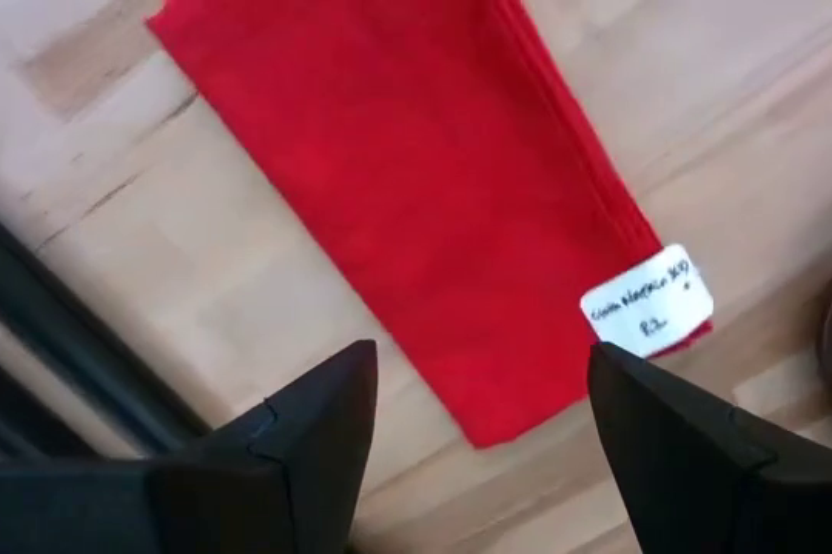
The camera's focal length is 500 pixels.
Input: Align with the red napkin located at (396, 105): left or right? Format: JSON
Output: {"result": "left"}
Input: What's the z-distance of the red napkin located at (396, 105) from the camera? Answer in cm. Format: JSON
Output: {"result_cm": 19.0}
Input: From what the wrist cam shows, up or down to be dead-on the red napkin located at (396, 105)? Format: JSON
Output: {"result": "up"}
